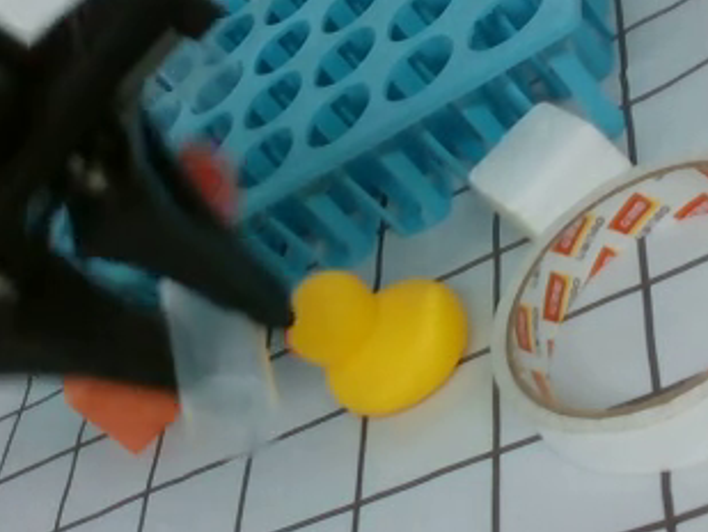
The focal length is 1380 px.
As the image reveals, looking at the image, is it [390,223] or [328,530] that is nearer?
[328,530]

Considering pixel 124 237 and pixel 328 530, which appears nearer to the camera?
pixel 124 237

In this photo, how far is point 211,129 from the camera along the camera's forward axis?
1.676ft

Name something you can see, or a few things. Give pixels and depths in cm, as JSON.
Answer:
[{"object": "yellow duck", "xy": [383, 338], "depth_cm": 41.0}]

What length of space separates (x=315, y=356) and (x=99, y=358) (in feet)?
0.299

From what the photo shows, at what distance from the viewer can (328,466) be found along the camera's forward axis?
1.389 feet

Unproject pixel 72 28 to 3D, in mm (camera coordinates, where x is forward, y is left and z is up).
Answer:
(305, 63, 53)

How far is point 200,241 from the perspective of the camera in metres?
0.328

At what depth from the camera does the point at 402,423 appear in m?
0.415

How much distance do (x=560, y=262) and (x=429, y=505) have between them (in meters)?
0.078

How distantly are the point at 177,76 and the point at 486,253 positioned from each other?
161 mm

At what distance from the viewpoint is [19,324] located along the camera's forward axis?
33.1cm

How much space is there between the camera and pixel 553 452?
1.218 feet

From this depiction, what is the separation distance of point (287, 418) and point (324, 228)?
0.068m

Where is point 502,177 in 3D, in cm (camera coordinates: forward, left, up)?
(41.5, -4.4, 2.6)

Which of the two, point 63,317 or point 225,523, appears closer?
point 63,317

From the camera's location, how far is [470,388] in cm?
40.6

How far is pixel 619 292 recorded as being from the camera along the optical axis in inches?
15.53
